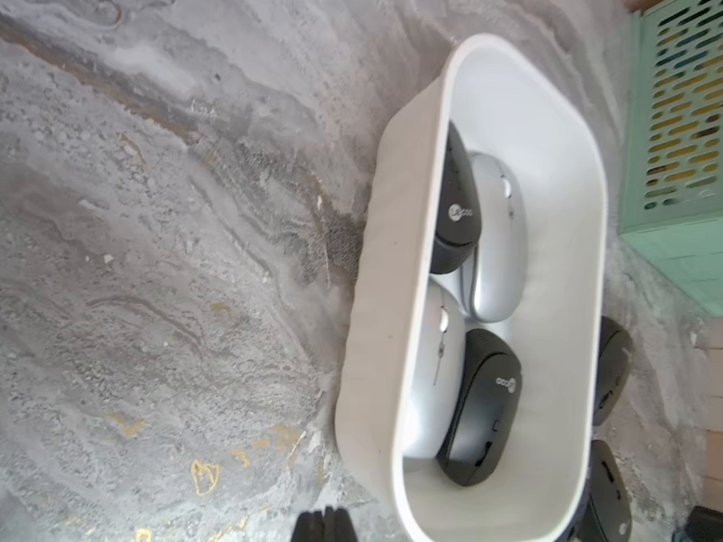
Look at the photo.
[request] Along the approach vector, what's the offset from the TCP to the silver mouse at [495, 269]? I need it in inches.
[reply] 6.8 inches.
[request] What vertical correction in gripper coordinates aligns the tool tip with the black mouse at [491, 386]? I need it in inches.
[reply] Down: 2.4 inches.
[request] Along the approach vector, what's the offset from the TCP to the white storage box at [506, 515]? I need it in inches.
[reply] 3.2 inches.
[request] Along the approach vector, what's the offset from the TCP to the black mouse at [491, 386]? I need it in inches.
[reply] 5.0 inches.
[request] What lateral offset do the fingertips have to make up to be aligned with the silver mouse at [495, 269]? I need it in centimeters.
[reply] Right: 11.5 centimeters.
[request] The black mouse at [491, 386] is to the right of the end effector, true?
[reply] Yes.
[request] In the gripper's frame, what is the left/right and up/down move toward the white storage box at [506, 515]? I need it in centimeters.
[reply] Right: 10.7 centimeters, down: 11.1 centimeters.
